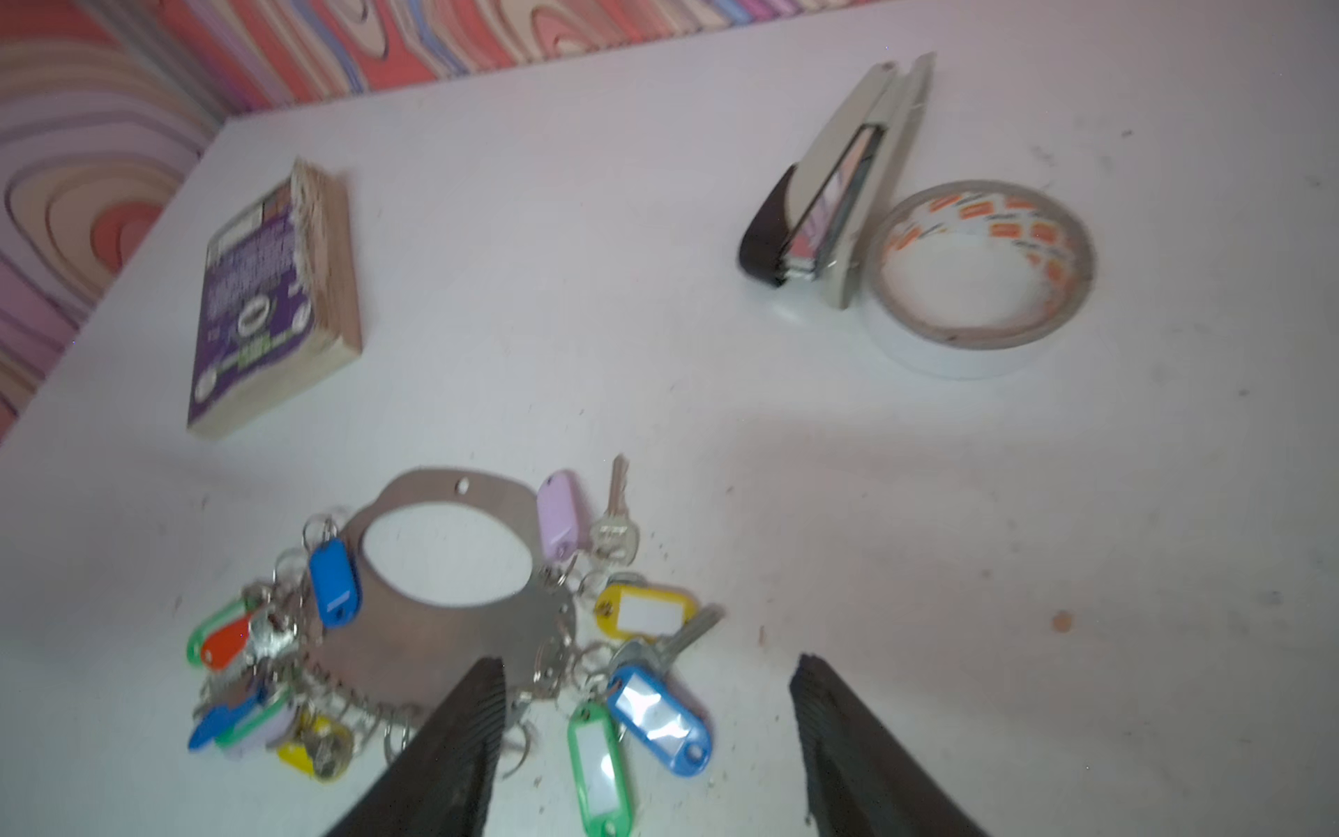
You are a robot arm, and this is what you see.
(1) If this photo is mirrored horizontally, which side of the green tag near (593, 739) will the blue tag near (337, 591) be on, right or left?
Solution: right
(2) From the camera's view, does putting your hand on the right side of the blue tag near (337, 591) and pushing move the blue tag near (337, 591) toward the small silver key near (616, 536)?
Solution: no
